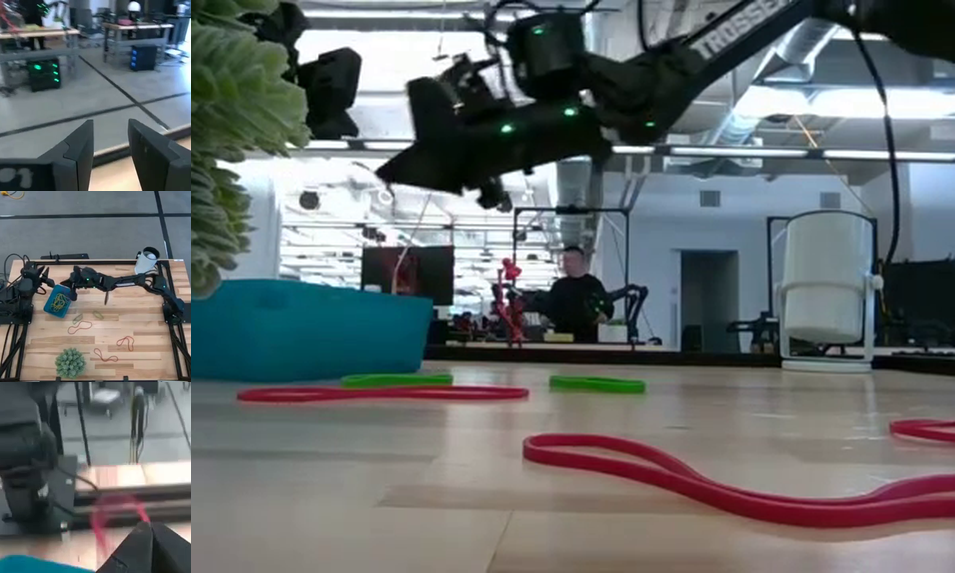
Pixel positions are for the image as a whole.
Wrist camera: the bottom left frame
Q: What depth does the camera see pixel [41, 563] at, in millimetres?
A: Around 264 mm.
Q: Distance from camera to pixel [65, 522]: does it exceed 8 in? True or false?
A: True.
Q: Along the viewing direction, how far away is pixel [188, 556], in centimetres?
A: Around 7 cm.
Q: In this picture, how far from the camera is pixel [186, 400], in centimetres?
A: Around 383 cm.
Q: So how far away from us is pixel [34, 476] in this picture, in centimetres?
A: Around 36 cm.
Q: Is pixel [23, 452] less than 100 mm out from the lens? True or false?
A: False.
